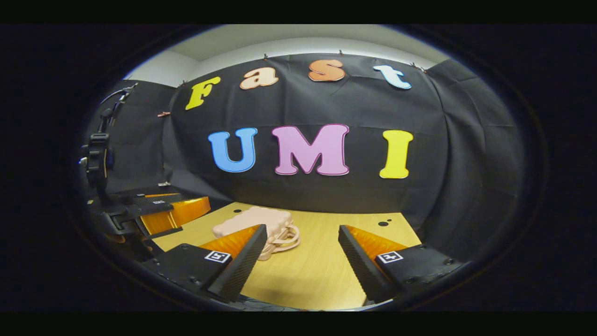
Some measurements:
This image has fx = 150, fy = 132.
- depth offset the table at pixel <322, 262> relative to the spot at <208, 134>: -0.342m.
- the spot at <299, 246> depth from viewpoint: 0.516m.
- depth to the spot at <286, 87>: 0.647m.
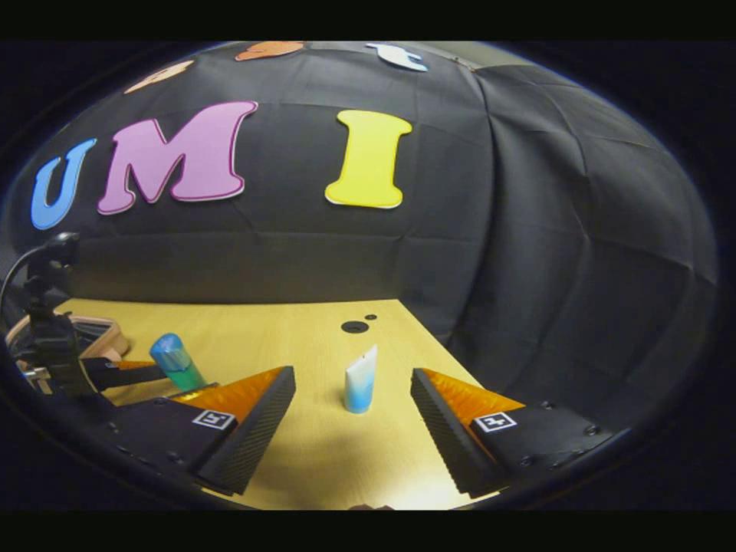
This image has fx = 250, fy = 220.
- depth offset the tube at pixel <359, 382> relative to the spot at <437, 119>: -0.233m.
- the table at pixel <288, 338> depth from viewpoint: 0.399m.
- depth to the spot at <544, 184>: 0.495m.
